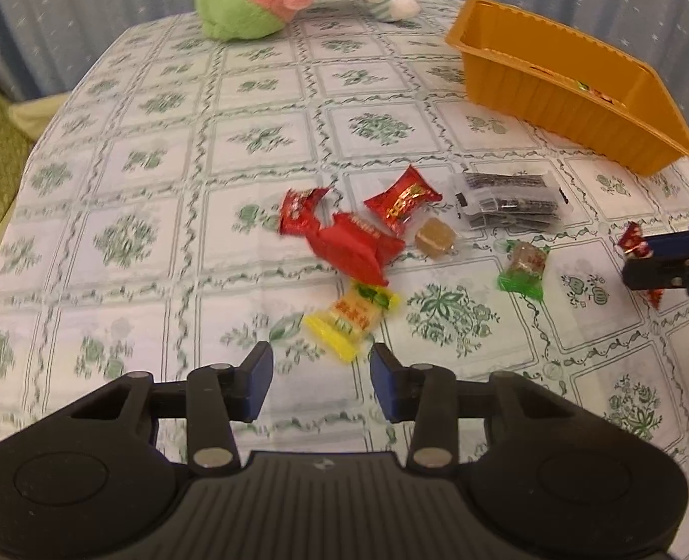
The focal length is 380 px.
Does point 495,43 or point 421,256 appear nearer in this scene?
point 421,256

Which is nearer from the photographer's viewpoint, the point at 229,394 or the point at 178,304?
the point at 229,394

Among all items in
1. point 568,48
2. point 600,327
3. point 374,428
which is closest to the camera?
point 374,428

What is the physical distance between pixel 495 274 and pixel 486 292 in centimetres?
1.5

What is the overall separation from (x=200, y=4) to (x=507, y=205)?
0.425m

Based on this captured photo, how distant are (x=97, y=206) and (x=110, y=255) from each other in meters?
0.058

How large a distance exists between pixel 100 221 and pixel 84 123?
0.549 ft

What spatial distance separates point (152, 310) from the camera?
19.9cm

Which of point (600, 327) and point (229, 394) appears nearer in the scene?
point (229, 394)

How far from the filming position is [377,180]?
25.8 cm

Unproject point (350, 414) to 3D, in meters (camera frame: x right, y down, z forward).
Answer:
(0.003, 0.065, 0.173)

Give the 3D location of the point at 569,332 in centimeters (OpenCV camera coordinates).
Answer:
(13.5, 3.3, 19.5)

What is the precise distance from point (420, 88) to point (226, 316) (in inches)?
10.90

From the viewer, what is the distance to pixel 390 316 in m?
0.202

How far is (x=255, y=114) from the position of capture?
11.77 inches

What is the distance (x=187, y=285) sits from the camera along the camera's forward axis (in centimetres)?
20.9

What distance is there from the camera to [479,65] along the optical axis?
0.880 feet

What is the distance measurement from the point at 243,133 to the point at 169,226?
10.7cm

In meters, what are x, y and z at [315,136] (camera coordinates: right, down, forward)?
(-0.023, -0.114, 0.283)

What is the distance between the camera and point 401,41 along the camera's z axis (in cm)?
39.2

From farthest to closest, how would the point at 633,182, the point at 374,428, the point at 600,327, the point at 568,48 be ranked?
the point at 568,48, the point at 633,182, the point at 600,327, the point at 374,428

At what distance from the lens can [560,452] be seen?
5.8 centimetres

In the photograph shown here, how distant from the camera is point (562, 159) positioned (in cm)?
28.0
